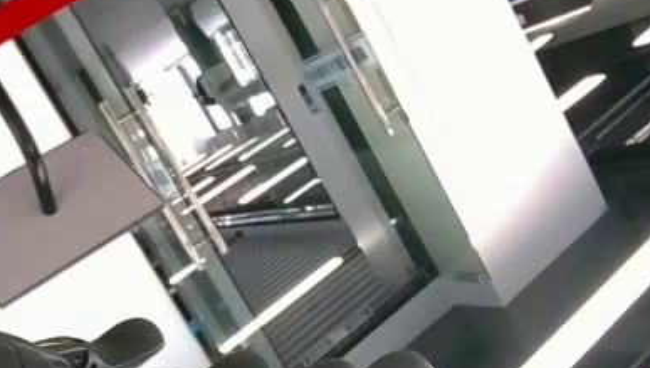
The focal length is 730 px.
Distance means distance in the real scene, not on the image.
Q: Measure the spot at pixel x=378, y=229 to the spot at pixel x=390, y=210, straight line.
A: about 0.6 feet
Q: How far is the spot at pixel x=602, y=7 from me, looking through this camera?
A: about 27.0 feet
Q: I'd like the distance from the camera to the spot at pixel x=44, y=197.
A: about 3.6 feet
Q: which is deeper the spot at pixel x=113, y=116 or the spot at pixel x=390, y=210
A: the spot at pixel x=390, y=210
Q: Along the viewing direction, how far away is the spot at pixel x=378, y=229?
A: about 14.3 feet
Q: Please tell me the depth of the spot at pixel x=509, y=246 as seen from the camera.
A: about 12.6 feet
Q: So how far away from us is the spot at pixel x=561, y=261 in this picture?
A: about 13.4 feet
